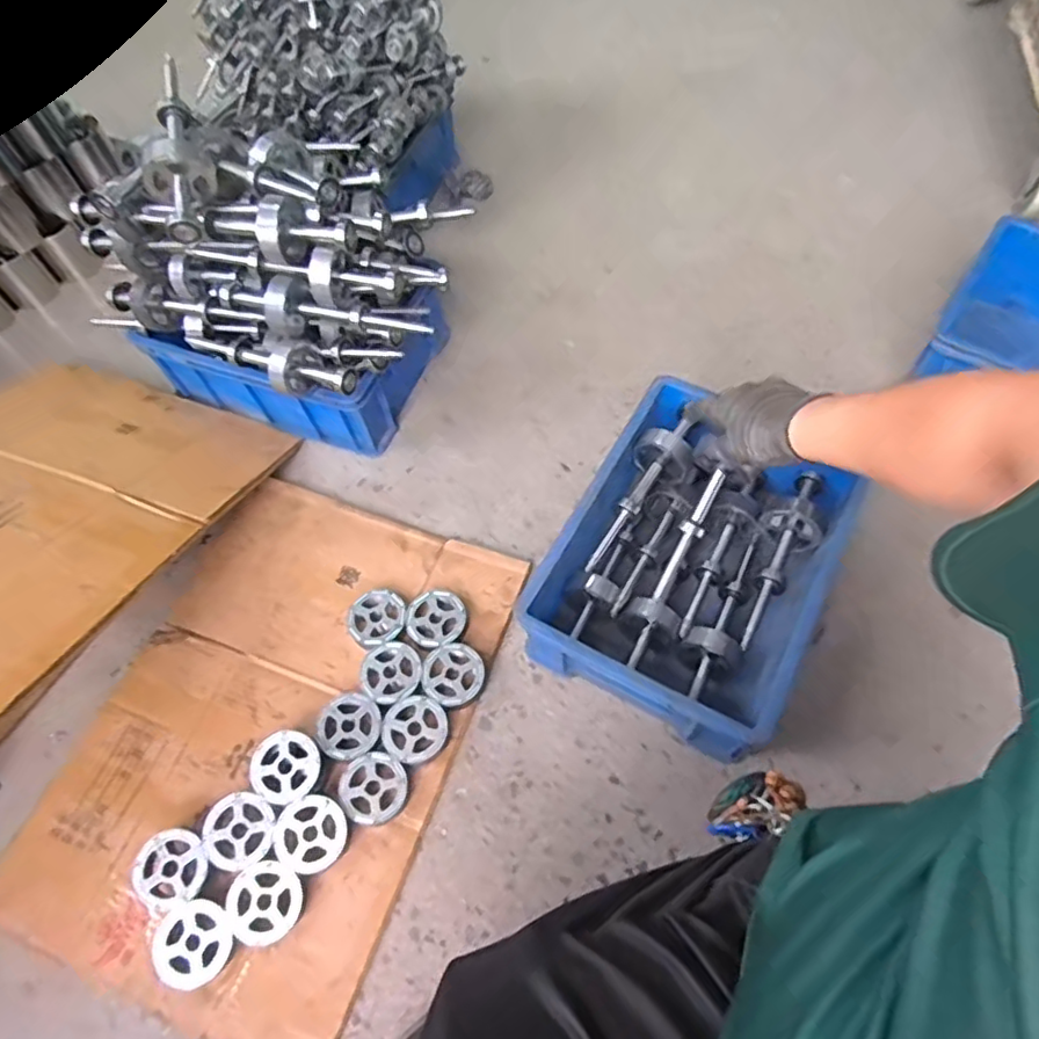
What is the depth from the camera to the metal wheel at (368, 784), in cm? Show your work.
Opposite edges: (372, 751), (372, 826)
Real size parallel to the image plane ≈ 8.8 cm
Apparent size = 826 − 751 = 75 px
Focal length ≈ 670 px
Distance = focal length × real size ÷ apparent size = 670 × 8.8 ÷ 75 = 78.6 cm
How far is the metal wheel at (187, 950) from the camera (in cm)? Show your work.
Opposite edges: (193, 899), (193, 990)
Real size parallel to the image plane ≈ 9.7 cm
Apparent size = 990 − 899 = 91 px
Distance = focal length × real size ÷ apparent size = 670 × 9.7 ÷ 91 = 71.4 cm
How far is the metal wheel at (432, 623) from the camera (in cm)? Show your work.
Opposite edges: (405, 619), (468, 619)
Real size parallel to the image plane ≈ 8.3 cm
Apparent size = 468 − 405 = 63 px
Distance = focal length × real size ÷ apparent size = 670 × 8.3 ÷ 63 = 88.3 cm
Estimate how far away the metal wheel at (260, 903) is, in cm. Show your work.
Opposite edges: (264, 860), (264, 948)
Real size parallel to the image plane ≈ 9.5 cm
Apparent size = 948 − 860 = 88 px
Distance = focal length × real size ÷ apparent size = 670 × 9.5 ÷ 88 = 72.3 cm
